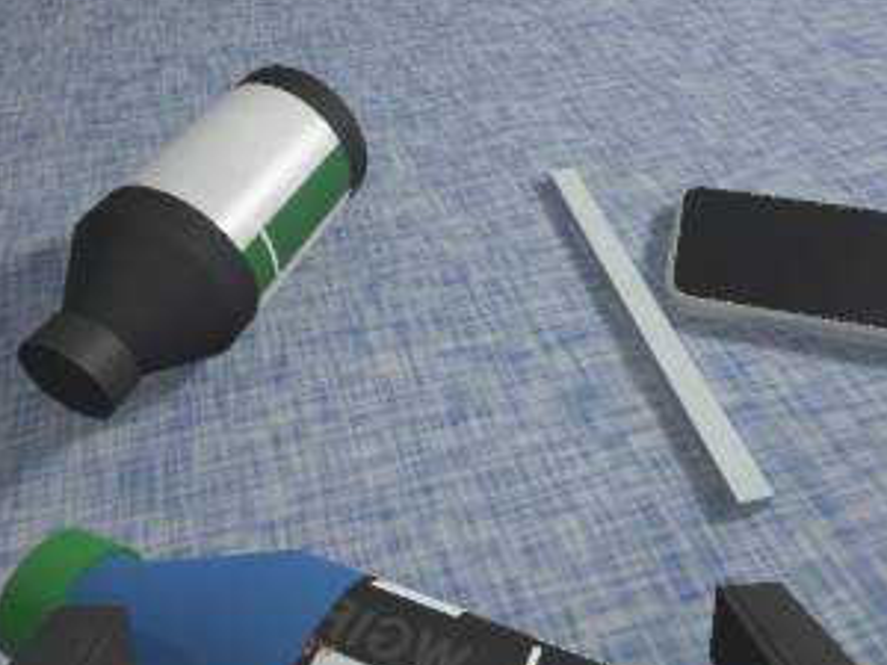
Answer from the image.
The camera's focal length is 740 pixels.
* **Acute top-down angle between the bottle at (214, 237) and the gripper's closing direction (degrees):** 66
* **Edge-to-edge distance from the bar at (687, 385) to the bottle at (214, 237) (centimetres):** 8
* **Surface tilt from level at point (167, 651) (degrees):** 28
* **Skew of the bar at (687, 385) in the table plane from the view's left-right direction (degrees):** 77
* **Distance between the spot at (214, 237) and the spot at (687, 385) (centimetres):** 15
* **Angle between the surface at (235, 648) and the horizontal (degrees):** 5
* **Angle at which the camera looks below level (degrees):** 45
